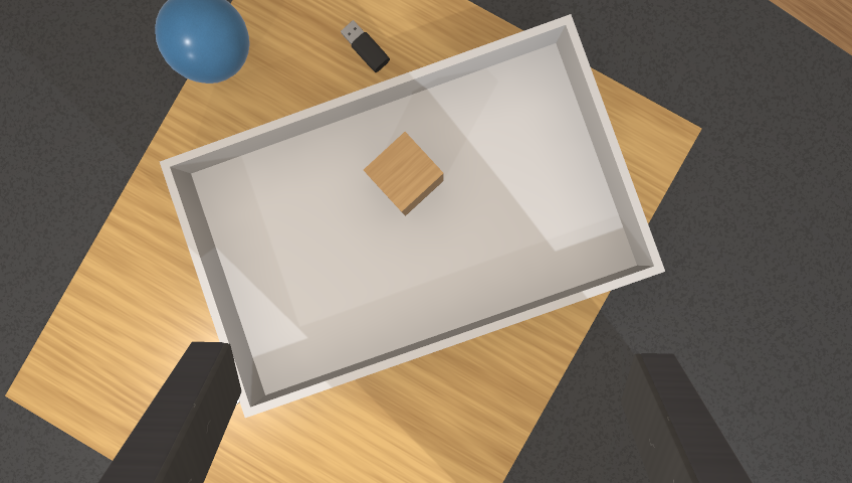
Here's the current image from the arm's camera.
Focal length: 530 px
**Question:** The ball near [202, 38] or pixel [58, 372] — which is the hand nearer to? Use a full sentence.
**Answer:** Of the ball near [202, 38] and pixel [58, 372], the one the claw is nearest to is the ball near [202, 38].

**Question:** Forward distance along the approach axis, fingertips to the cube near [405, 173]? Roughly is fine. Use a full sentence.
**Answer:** In the pointing direction, the distance still to close between the jaws and the cube near [405, 173] is 22 cm.

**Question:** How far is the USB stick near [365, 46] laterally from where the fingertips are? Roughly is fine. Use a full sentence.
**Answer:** The sideways correction needed to align the end effector with the USB stick near [365, 46] is 5 cm left.

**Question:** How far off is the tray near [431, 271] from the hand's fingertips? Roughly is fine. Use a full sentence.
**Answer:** The tray near [431, 271] sits 24 cm from the gripper's fingertips.

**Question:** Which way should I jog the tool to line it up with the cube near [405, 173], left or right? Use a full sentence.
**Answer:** The cube near [405, 173] is positioned to the gripper's left.

